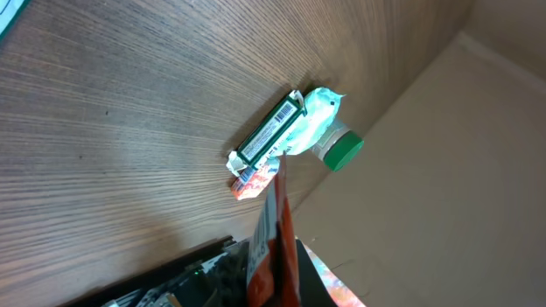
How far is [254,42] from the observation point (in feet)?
0.764

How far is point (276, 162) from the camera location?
0.412 meters

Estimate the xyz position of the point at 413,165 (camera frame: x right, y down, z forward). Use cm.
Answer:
(40.4, 3.5, 81.3)

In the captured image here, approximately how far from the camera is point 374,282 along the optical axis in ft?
2.856

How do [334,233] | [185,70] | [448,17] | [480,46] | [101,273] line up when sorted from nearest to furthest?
1. [185,70]
2. [101,273]
3. [448,17]
4. [480,46]
5. [334,233]

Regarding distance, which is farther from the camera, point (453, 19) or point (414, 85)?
point (414, 85)

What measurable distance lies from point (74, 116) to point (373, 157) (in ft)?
2.664

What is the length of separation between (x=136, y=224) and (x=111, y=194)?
7.6cm

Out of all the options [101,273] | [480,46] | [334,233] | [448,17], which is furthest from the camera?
[334,233]

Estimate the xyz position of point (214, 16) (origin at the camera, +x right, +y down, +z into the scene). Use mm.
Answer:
(-39, -91, 188)

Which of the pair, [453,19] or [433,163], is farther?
[433,163]

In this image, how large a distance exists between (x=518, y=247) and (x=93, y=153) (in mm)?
946

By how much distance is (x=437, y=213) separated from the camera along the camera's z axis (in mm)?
789

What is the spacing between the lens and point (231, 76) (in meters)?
0.244

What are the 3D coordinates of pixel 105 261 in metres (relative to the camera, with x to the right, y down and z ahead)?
(-0.191, 0.123, 0.319)

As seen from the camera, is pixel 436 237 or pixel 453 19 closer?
pixel 453 19

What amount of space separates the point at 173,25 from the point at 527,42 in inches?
30.61

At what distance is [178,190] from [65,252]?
115 mm

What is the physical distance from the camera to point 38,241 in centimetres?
22.2

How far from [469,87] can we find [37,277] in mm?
936

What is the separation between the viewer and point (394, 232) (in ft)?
2.757

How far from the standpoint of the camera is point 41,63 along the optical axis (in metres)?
0.138

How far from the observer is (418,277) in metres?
0.814
